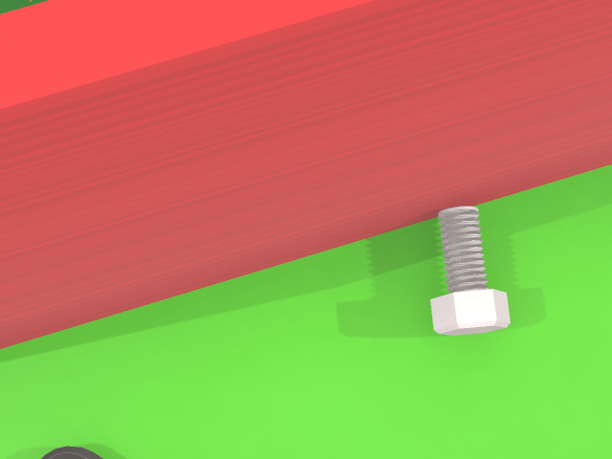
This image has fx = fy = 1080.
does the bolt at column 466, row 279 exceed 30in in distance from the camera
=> no
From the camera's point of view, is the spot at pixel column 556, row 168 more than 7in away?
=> yes
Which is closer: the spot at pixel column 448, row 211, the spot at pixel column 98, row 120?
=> spot at pixel column 98, row 120
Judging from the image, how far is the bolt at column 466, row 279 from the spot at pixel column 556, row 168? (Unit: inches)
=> 1.6
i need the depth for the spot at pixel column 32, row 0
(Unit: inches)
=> 10.7
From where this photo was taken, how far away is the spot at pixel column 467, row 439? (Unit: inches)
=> 12.0
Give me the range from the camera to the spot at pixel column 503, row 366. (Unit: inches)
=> 12.2
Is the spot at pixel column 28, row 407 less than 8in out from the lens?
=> no
